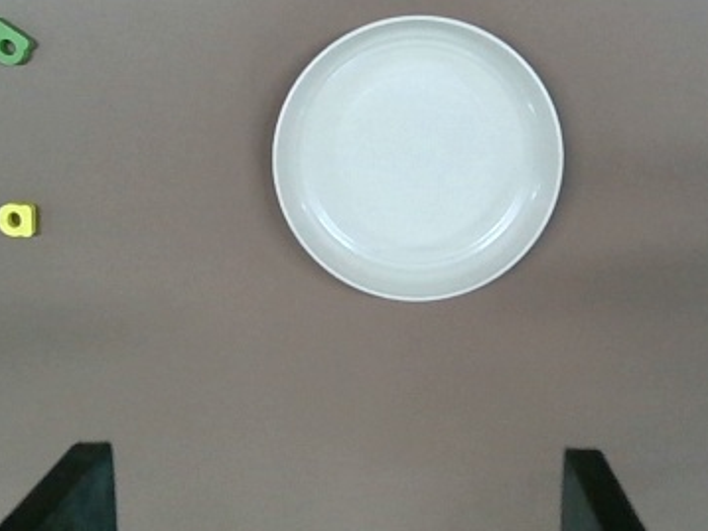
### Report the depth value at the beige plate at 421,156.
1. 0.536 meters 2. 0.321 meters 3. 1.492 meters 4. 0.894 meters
1.

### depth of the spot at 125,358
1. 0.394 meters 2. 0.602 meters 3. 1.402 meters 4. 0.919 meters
2.

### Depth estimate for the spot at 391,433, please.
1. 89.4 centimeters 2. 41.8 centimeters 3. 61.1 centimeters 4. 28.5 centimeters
3.

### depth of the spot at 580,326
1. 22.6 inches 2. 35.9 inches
1.

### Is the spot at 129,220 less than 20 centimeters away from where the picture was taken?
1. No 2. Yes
1.

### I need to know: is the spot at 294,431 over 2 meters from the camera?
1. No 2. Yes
1.

